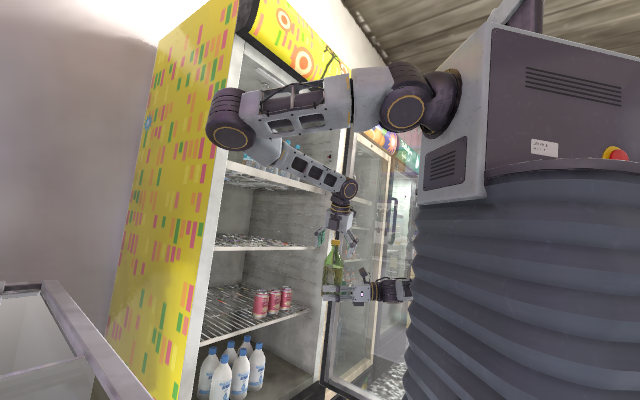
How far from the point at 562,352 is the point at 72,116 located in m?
1.652

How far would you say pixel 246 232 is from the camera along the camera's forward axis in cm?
173.3

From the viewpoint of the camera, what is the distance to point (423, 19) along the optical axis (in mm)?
2858

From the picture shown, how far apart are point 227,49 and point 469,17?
3054mm

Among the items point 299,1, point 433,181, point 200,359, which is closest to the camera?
point 433,181

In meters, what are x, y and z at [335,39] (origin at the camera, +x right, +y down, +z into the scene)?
(0.159, -1.647, 2.644)

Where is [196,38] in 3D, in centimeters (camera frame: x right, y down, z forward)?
(-50.0, -65.4, 104.3)

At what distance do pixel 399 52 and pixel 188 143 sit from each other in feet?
11.145

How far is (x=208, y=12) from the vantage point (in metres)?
1.011

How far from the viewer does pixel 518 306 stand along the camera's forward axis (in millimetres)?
325

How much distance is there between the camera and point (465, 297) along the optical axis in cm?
42.1

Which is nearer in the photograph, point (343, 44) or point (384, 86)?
point (384, 86)

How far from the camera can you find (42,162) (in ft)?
3.415

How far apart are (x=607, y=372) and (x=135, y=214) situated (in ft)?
4.757

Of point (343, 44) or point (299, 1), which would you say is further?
point (343, 44)

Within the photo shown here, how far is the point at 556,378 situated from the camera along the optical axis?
11.63 inches

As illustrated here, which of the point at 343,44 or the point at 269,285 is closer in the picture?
the point at 269,285

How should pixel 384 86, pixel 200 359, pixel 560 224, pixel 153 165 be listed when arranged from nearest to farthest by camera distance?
pixel 560 224
pixel 384 86
pixel 153 165
pixel 200 359

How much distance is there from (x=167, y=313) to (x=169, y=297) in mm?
52

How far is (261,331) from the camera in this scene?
1.543 meters

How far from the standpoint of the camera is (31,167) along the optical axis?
1.018 m

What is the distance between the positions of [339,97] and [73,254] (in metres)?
1.355

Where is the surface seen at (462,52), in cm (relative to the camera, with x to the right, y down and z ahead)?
(26.1, -27.0, 47.2)
